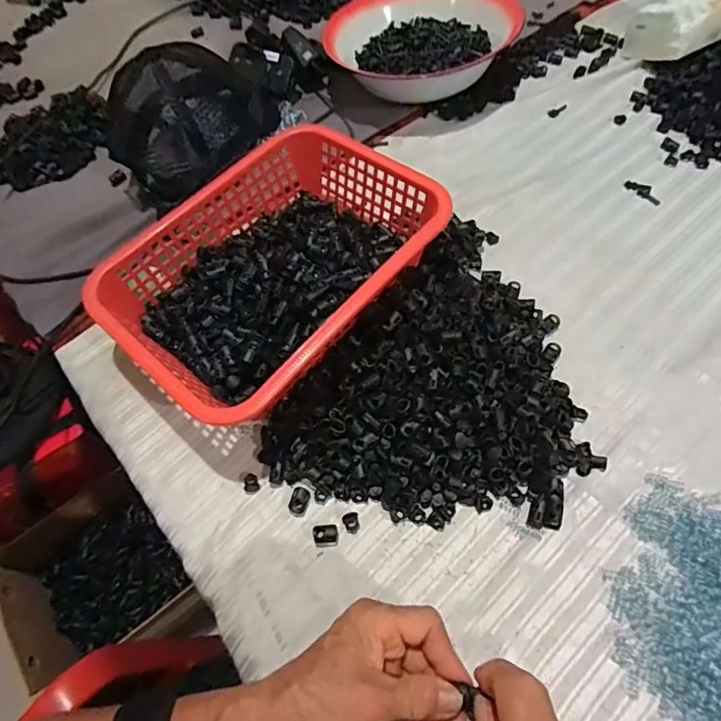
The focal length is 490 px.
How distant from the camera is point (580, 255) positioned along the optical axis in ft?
1.688

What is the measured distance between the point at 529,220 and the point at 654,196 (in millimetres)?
147

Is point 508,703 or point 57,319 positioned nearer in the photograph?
point 508,703

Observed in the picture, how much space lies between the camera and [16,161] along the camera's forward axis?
620mm

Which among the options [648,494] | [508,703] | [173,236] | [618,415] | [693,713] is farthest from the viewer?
[173,236]

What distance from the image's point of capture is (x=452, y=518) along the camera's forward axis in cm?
39.3

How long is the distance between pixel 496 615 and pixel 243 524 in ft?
0.672

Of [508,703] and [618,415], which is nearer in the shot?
[508,703]

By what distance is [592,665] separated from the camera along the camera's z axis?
1.108 feet

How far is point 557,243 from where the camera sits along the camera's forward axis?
20.56 inches

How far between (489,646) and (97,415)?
0.382 m

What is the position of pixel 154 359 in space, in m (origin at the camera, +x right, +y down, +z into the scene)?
(-0.168, -0.001, 0.398)

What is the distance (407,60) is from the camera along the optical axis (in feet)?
2.197

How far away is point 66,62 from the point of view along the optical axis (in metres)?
0.756

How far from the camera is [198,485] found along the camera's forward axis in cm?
41.8

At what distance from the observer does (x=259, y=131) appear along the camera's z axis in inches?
24.15

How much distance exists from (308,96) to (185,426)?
1.638 feet

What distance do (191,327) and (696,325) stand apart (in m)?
0.479

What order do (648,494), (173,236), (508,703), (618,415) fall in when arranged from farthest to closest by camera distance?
1. (173,236)
2. (618,415)
3. (648,494)
4. (508,703)

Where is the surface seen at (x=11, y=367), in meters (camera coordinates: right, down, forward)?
(-0.506, 0.010, 0.709)

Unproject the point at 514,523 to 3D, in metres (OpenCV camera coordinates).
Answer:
(0.122, 0.129, 0.388)

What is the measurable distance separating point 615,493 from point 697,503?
59 mm

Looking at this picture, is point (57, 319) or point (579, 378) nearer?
point (579, 378)
